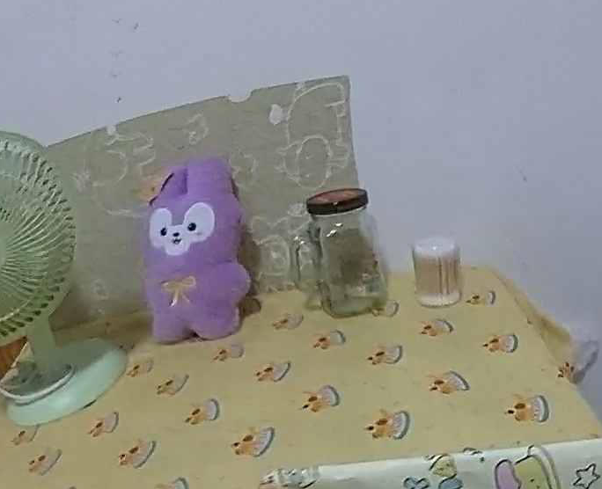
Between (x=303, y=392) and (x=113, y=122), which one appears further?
(x=113, y=122)

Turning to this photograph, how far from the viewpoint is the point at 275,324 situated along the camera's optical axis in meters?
0.663

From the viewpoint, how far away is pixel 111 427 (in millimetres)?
514

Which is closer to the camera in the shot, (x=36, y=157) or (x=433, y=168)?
(x=36, y=157)

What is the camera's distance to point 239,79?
686 millimetres

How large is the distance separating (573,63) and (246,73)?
1.398 ft

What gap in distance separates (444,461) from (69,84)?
0.693 m

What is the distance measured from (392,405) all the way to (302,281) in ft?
1.083

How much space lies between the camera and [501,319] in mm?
558

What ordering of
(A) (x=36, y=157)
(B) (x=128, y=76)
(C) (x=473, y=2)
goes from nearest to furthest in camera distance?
(A) (x=36, y=157) → (C) (x=473, y=2) → (B) (x=128, y=76)

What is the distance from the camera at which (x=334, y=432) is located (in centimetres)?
42.9

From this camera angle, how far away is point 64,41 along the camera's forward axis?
0.674 metres

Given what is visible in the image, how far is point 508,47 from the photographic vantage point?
0.649m

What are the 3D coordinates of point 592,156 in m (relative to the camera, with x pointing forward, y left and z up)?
(0.679, -0.394, 0.142)

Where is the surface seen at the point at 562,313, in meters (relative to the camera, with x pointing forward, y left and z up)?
(0.750, -0.394, -0.096)

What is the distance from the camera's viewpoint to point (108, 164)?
72.3 cm

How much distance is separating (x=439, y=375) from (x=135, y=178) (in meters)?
0.488

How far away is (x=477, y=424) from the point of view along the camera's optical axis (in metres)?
0.397

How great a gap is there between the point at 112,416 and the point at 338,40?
512 millimetres

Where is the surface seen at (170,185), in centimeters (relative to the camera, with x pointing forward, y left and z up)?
(69.0, 17.0, 8.1)

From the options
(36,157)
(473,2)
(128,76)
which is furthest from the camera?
(128,76)

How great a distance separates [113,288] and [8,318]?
10.82 inches
